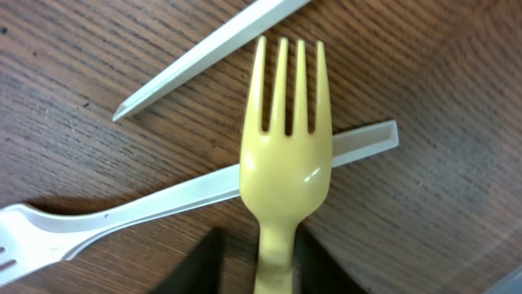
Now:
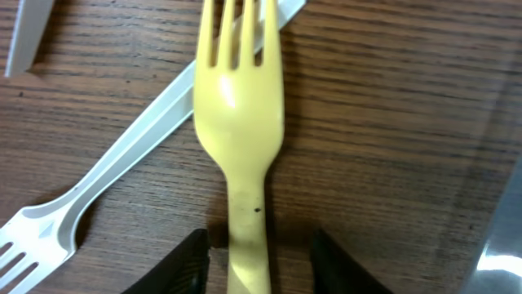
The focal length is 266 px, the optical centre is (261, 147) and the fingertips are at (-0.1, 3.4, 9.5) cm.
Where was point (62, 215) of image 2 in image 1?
[83, 236]
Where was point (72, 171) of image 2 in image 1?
[102, 192]
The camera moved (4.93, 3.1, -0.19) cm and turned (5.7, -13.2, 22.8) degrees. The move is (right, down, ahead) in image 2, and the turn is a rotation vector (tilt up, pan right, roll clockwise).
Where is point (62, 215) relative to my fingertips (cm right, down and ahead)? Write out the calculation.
Match in image 1: (83, 236)
Lens distortion: small
With the camera's turn undone = (83, 236) rotated by (-5.7, 13.2, -22.8) degrees = (202, 303)
Disparity in x = 202 - 62 = 140 px
Pixels from centre = 202 - 261 = -59 px
Depth = (focal length · move right - pixels from centre · move ahead) / disparity = (266 · 4.93 - (-59) · (-0.19)) / 140 = (1311.38 - 11.21) / 140 = 1300.17 / 140 = 9.3 cm
Right of the camera ≈ -7.1 cm
Down from the camera ≈ 2.4 cm
From the fingertips = (right, down, depth) - fingertips = (-7.1, 2.4, 9.3) - (-0.1, 3.4, 9.5) = (-7.0, -1.0, -0.2) cm
Would the fingertips close on that exact spot? no
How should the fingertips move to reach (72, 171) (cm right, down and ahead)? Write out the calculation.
Match in image 1: (102, 192)
Lens distortion: small
With the camera's turn undone = (102, 192) rotated by (-5.7, 13.2, -22.8) degrees = (203, 257)
Disparity in x = 203 - 72 = 131 px
Pixels from centre = 203 - 261 = -58 px
Depth = (focal length · move right - pixels from centre · move ahead) / disparity = (266 · 4.93 - (-58) · (-0.19)) / 131 = (1311.38 - 11.02) / 131 = 1300.36 / 131 = 9.9 cm
Right of the camera ≈ -7.2 cm
Down from the camera ≈ 0.9 cm
From the fingertips = (right, down, depth) - fingertips = (-7.2, 0.9, 9.9) - (-0.1, 3.4, 9.5) = (-7.1, -2.5, 0.4) cm
Would the fingertips close on that exact spot? no
